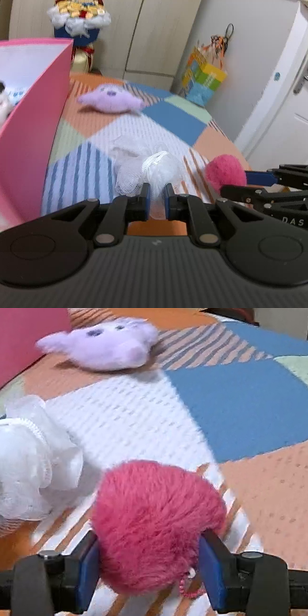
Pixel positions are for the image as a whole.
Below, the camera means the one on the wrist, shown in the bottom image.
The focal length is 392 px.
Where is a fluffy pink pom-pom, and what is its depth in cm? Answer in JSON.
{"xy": [154, 526], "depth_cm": 13.9}
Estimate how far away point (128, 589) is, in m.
0.14
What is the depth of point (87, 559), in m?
0.12
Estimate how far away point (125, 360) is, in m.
0.32
